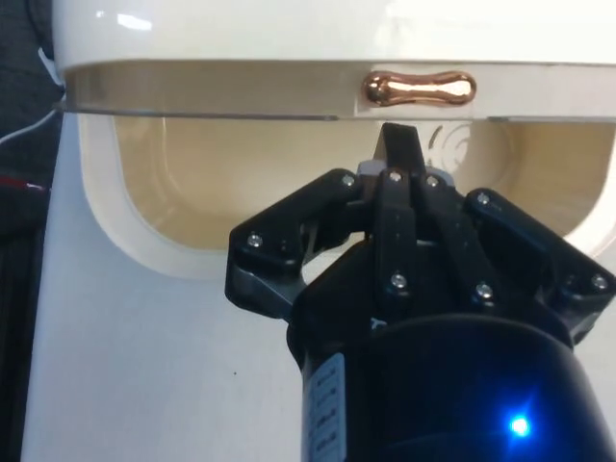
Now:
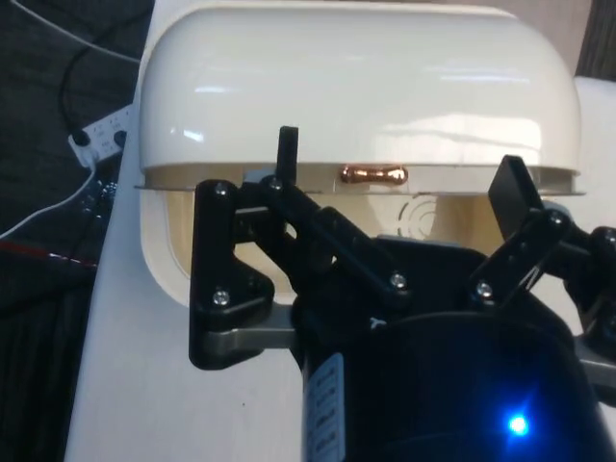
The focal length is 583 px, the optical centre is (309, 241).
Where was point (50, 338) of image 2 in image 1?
[30, 276]
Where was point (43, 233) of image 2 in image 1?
[17, 160]
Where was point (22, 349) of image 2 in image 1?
[1, 288]
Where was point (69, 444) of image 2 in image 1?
[28, 419]
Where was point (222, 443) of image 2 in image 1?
[210, 418]
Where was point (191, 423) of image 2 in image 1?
[171, 395]
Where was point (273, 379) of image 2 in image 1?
[270, 344]
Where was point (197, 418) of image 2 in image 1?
[179, 389]
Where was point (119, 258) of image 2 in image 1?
[74, 197]
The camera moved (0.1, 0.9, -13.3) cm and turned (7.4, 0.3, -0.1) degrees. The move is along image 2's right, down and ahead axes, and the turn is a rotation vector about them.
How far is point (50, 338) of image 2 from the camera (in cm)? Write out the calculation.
Match in image 1: (30, 276)
Lens distortion: small
Corrected for the turn = (30, 276) rotated by (-7.4, -0.3, 0.1) degrees = (22, 352)
Shift in x = 22 - 50 = -28 px
Pixels from centre = 22 - 309 = -287 px
Depth = (focal length × move right - pixels from centre × move ahead) / shift = (583 × 0.1 - (-287) × (-13.3)) / (-28) = (58.3 - 3817.1) / (-28) = -3758.8 / (-28) = 134.2 cm
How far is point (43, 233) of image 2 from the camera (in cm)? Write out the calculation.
Match in image 1: (17, 160)
Lens distortion: small
Corrected for the turn = (17, 160) rotated by (-7.4, -0.3, 0.1) degrees = (16, 235)
Shift in x = 16 - 43 = -27 px
Pixels from centre = 16 - 309 = -293 px
Depth = (focal length × move right - pixels from centre × move ahead) / shift = (583 × 0.1 - (-293) × (-13.3)) / (-27) = (58.3 - 3896.9) / (-27) = -3838.6 / (-27) = 142.2 cm
